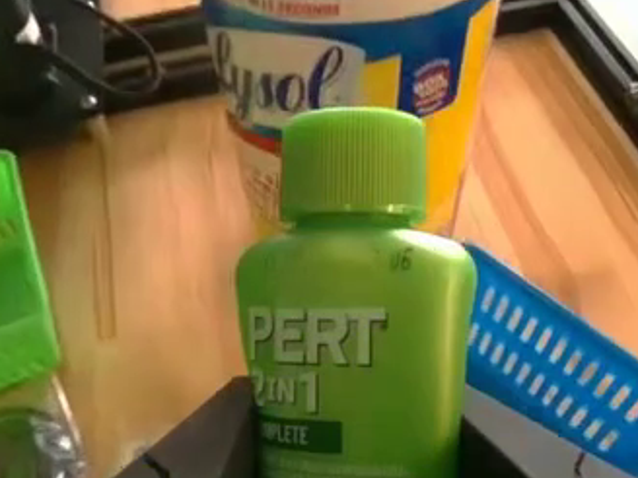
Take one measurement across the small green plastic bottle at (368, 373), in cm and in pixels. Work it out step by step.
Actual span ≈ 3.0 cm
Endpoints: (249, 373), (463, 373)
Span in the image = 463 - 249 = 214 px
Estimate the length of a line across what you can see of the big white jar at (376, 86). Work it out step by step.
Actual span ≈ 8.5 cm
Endpoints: (218, 86), (479, 86)
Span in the image = 479 - 218 = 261 px
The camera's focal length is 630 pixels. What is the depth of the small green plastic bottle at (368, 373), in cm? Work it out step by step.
Depth = focal length * actual span / span in the image = 630 * 3.0 / 214 = 8.8 cm
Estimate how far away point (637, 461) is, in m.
0.22
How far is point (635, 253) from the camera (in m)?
0.31
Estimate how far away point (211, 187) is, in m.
0.36
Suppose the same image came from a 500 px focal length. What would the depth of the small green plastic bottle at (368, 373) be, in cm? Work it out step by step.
Depth = focal length * actual span / span in the image = 500 * 3.0 / 214 = 7.0 cm
